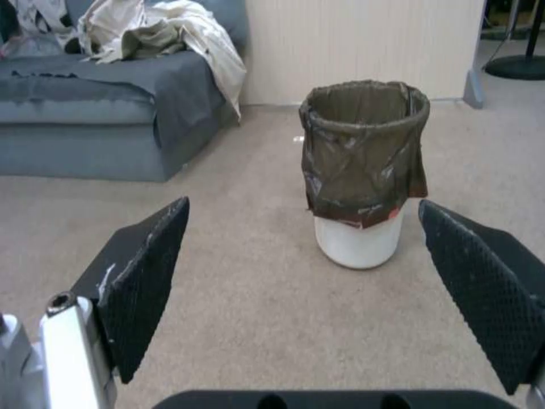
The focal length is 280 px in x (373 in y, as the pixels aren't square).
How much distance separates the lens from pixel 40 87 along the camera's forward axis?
3.003 ft

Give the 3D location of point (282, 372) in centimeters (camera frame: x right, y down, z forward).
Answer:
(1.4, 19.2, 42.9)

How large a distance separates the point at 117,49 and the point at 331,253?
1.036m

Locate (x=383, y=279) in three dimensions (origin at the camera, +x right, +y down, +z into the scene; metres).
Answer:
(0.220, 0.109, 0.557)

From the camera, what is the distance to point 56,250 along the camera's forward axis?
27.68 inches

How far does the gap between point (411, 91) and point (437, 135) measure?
23.80 inches

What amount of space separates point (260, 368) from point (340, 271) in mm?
235

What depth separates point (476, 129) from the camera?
3.591ft

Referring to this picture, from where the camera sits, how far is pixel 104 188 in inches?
37.53

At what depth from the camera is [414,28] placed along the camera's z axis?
129.7cm

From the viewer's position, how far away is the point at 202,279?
1.948 feet

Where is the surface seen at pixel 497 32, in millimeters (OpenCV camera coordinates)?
(2216, -1291, 2752)

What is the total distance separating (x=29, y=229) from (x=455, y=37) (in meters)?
1.737

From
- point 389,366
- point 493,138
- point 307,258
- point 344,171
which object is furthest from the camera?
point 493,138

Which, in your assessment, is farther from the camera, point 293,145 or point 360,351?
point 293,145

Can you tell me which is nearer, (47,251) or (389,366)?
(389,366)

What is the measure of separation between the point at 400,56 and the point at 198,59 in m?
0.955

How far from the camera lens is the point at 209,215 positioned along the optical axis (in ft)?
2.604

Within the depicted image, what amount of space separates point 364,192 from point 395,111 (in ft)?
0.680

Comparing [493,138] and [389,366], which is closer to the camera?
[389,366]

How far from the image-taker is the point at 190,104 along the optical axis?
100.4cm

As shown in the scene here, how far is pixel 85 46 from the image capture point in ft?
4.282

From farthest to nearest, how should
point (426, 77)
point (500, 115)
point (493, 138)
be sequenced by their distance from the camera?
point (426, 77) > point (500, 115) > point (493, 138)
